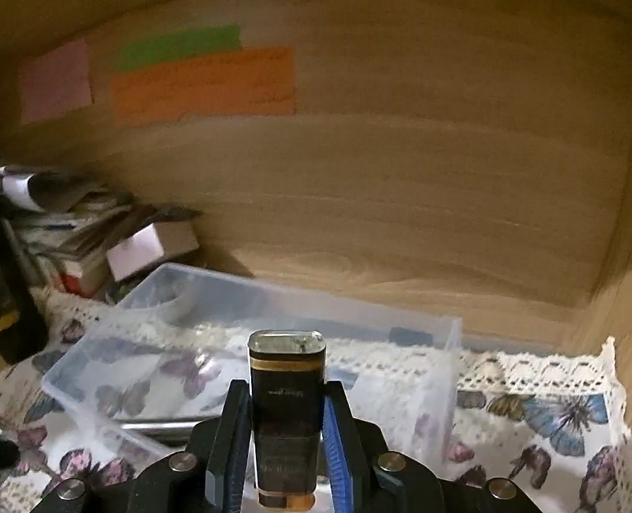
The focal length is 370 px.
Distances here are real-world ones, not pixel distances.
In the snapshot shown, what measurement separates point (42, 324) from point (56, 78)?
0.982 feet

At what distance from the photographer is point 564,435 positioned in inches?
8.65

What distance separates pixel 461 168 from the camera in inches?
11.62

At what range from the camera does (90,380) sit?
27.4 cm

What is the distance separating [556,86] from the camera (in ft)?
0.77

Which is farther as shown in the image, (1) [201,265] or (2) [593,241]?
(1) [201,265]

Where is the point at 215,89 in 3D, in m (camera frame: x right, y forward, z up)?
(-0.089, 0.309, 0.159)

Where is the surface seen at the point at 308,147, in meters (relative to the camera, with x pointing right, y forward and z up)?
(-0.005, 0.320, 0.099)

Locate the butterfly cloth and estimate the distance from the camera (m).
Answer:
(529, 445), 0.220 m

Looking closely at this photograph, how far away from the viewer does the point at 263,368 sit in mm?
103

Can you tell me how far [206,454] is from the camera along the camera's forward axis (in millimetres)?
75

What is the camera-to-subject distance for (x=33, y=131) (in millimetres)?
366

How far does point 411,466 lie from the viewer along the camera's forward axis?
0.228ft

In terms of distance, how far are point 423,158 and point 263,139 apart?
143 mm

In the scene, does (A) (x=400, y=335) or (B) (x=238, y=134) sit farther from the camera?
(B) (x=238, y=134)

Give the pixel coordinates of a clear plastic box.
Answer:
[186, 339]

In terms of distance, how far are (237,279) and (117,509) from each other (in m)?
0.24

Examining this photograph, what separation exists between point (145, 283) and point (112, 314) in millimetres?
44

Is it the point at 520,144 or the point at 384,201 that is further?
the point at 384,201
